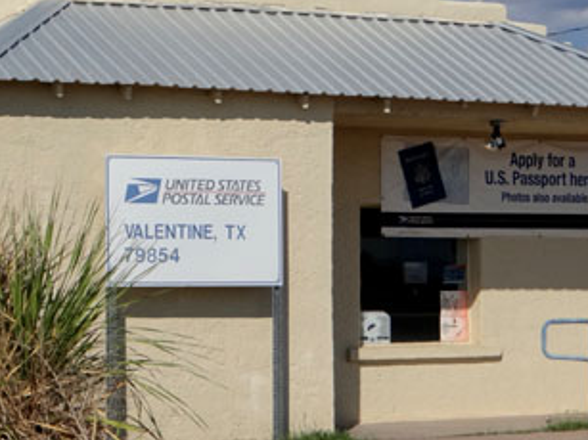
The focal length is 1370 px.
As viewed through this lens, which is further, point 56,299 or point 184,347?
point 184,347

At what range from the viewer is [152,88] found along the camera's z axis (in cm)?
1120

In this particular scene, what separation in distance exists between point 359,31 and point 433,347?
323cm

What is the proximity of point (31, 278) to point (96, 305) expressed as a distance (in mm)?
520

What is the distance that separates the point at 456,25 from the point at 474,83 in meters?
1.90

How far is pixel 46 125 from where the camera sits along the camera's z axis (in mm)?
10859

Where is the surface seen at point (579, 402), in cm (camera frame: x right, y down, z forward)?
(292, 188, 1438)

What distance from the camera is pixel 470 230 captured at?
1388 centimetres

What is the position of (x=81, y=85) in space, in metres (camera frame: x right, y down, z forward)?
(-1.71, -1.09, 10.92)

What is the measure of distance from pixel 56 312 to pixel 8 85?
2.92 metres

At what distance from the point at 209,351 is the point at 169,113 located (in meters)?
2.01

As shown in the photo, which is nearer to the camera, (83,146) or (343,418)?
(83,146)

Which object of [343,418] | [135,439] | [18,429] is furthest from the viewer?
[343,418]

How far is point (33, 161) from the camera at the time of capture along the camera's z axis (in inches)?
424

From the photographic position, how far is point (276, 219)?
11.4 meters

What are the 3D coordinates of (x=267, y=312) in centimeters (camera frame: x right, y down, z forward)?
(-23, 79, 1170)

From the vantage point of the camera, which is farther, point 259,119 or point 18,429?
point 259,119

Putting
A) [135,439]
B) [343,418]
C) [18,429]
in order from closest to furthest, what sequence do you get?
[18,429] < [135,439] < [343,418]

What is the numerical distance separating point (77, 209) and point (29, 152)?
2.02 feet

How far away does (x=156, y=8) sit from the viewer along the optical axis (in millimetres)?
12894

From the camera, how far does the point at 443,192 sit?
13.7m

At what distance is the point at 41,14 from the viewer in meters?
12.1

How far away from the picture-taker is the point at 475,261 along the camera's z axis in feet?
46.4
